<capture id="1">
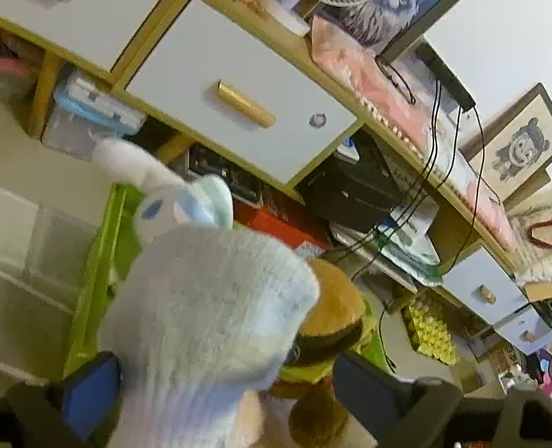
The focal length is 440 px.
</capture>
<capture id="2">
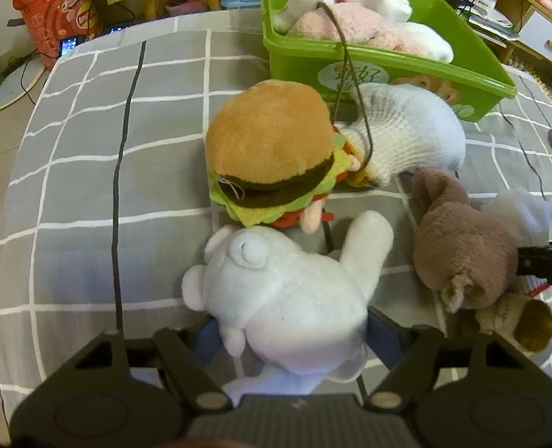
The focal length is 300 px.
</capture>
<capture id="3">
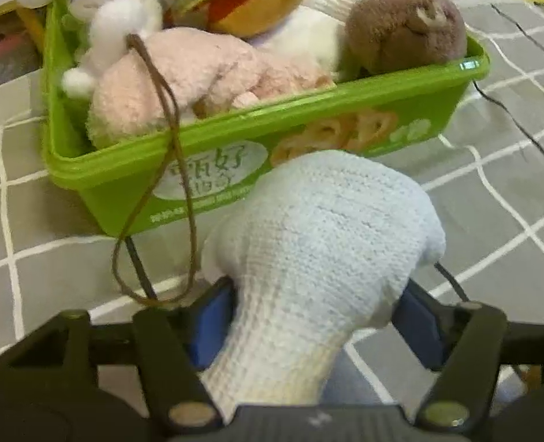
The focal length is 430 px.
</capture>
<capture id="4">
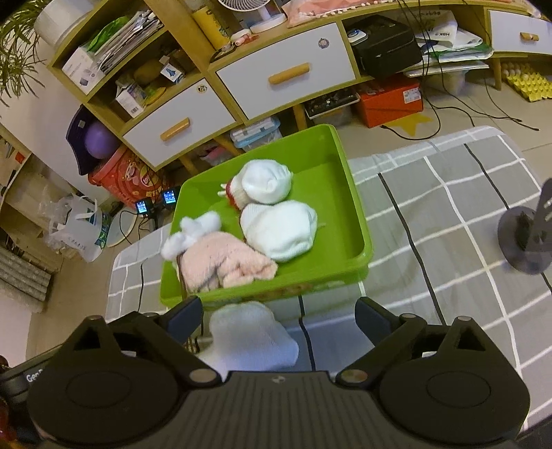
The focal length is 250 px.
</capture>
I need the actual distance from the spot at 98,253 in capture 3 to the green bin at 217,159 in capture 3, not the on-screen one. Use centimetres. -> approx. 8.0 cm
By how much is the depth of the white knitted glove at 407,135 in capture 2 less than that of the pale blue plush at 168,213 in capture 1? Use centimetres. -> 6.2 cm
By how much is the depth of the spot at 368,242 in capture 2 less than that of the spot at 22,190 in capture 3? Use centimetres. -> 8.8 cm
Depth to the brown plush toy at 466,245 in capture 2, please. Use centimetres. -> approx. 14.1 cm
